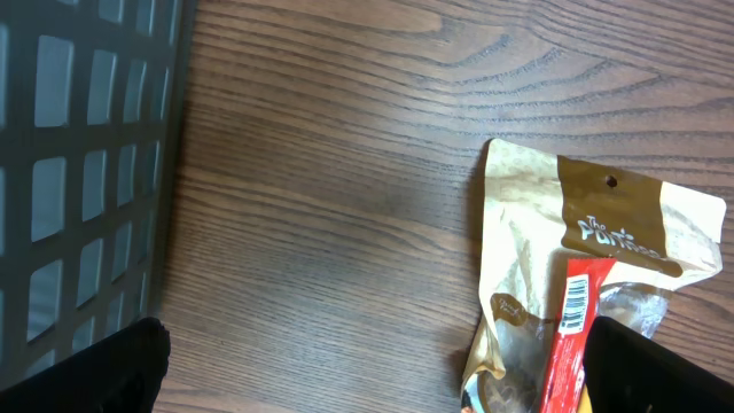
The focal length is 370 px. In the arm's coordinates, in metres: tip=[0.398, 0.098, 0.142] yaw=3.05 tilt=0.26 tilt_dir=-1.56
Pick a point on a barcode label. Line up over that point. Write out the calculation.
Barcode label: at (577, 282)
Going straight down, the gripper lands at: (373, 214)
Offset right in the image: about 0.110 m
Offset up in the image: about -0.024 m
Image right, in the arm's axes = (cos(yaw), sin(yaw)) = (cos(3.05), sin(3.05)) = (-0.996, 0.091)
Image up, in the arm's axes = (-sin(yaw), cos(yaw)) = (-0.091, -0.996)
Move = offset right * image right + offset up * image up = 0.110 * (-0.996, 0.091) + (-0.024) * (-0.091, -0.996) = (-0.107, 0.034) m
Target = tip + move = (0.398, 0.098) + (-0.107, 0.034) = (0.291, 0.132) m
Distance to move = sqrt((-0.107)^2 + 0.034^2) = 0.112 m
Lined up before the move (within 0.02 m)? 0.112 >= 0.02, so no
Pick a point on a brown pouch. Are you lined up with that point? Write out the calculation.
Brown pouch: at (571, 208)
Going straight down, the gripper lands at: (373, 214)
Offset right in the image: about 0.113 m
Offset up in the image: about 0.011 m
Image right, in the arm's axes = (cos(yaw), sin(yaw)) = (cos(3.05), sin(3.05)) = (-0.996, 0.091)
Image up, in the arm's axes = (-sin(yaw), cos(yaw)) = (-0.091, -0.996)
Move = offset right * image right + offset up * image up = 0.113 * (-0.996, 0.091) + 0.011 * (-0.091, -0.996) = (-0.114, -0.001) m
Target = tip + move = (0.398, 0.098) + (-0.114, -0.001) = (0.284, 0.097) m
Distance to move = sqrt((-0.114)^2 + (-0.001)^2) = 0.114 m
Lined up (within 0.02 m)? 0.114 >= 0.02, so no
